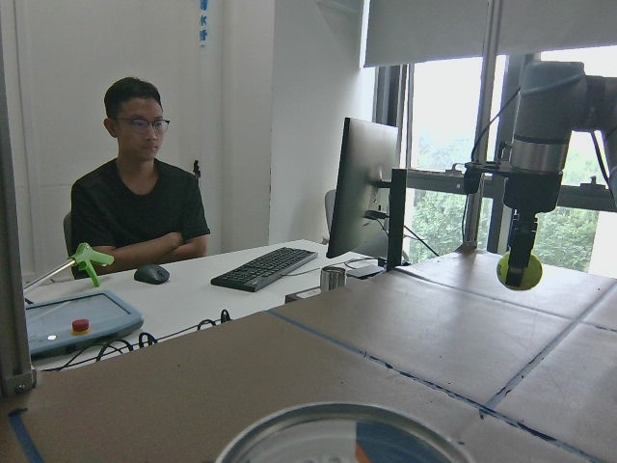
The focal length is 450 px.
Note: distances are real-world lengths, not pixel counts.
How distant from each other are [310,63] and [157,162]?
4.192 ft

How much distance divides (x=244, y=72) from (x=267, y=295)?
168.9cm

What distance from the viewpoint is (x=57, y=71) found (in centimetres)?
225.0

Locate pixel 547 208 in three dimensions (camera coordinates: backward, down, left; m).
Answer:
(-0.624, -0.035, -0.332)

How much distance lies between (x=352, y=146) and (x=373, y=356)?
0.540 meters

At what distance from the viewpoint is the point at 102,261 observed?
1.247 meters

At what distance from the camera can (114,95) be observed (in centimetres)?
149.3

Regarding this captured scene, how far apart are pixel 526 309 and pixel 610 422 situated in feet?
1.239

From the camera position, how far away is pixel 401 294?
3.019ft

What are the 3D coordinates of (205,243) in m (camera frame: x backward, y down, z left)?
(-1.713, 0.036, 0.394)

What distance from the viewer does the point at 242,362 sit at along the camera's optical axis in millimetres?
613

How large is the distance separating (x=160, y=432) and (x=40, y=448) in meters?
0.111

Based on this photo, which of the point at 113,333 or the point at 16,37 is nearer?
the point at 113,333

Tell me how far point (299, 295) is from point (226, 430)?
0.523 m

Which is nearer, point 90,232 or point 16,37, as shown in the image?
point 90,232

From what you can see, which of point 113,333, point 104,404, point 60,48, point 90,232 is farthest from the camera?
point 60,48

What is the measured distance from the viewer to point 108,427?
0.463 m

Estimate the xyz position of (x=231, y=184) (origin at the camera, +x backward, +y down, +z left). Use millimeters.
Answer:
(-2665, -294, 458)

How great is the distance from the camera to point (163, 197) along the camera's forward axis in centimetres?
163.8

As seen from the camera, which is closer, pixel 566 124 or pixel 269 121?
pixel 566 124

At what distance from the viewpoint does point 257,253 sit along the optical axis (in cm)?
160.8

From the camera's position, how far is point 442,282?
101.8 centimetres

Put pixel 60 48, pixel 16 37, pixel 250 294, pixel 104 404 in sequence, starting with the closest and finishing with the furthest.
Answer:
1. pixel 104 404
2. pixel 250 294
3. pixel 16 37
4. pixel 60 48
